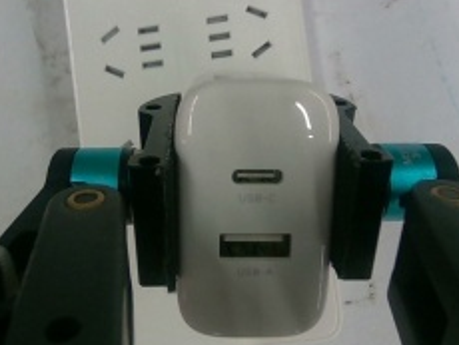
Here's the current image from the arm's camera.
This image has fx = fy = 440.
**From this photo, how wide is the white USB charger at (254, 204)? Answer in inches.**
1.3 inches or so.

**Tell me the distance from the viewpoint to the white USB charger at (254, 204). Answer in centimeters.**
That's 9.4 centimeters.

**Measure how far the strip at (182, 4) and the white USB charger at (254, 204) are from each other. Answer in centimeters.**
About 9.0 centimeters apart.

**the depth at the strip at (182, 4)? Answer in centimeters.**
I'd estimate 15.4 centimeters.

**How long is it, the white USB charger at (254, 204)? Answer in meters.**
I'd guess 0.058 meters.

